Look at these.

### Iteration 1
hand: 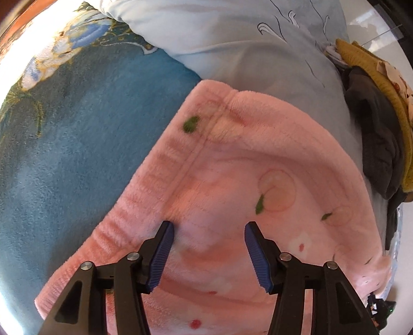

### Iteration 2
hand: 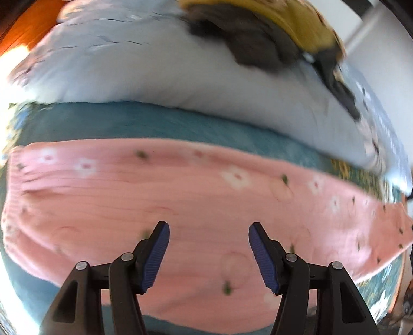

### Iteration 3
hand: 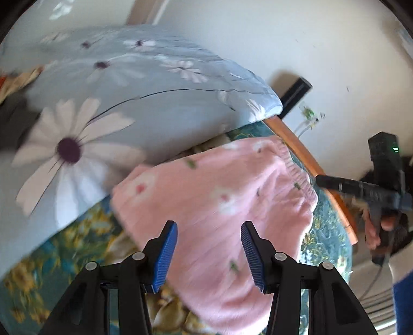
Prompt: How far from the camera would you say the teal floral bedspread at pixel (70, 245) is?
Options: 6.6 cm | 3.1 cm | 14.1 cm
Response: 14.1 cm

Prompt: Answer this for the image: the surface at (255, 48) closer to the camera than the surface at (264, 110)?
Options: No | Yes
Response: No

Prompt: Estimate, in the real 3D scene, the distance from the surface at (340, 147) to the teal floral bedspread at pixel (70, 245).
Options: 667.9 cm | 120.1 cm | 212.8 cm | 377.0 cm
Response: 212.8 cm

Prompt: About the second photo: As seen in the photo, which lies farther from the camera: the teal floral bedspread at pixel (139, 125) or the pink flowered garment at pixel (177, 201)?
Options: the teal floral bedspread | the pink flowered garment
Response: the teal floral bedspread

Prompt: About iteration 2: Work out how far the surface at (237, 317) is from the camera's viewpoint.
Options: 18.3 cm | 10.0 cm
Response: 18.3 cm

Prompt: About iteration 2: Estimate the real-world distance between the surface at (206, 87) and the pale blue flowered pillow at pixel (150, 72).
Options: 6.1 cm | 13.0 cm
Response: 13.0 cm

